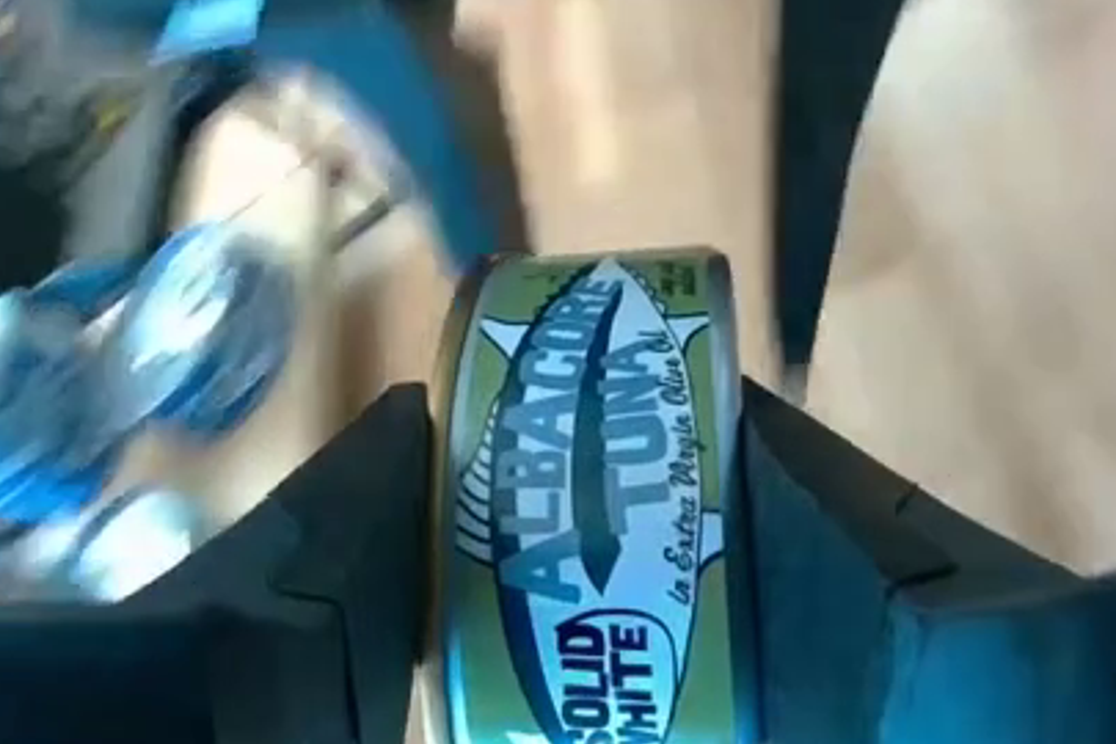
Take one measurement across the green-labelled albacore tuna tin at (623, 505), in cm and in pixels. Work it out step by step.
Physical span: about 2.8 cm
Edge pixels: (440, 511), (726, 503)
Apparent span = sqrt((726 - 440)^2 + (511 - 503)^2) = 286 px
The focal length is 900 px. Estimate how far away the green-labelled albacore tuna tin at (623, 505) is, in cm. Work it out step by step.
Distance = focal length * physical span / apparent span = 900 * 2.8 / 286 = 8.8 cm
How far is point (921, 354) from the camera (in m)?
0.23
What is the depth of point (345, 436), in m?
0.09
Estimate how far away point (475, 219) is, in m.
0.15
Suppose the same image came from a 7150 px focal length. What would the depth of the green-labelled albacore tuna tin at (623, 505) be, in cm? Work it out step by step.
Distance = focal length * physical span / apparent span = 7150 * 2.8 / 286 = 70.0 cm
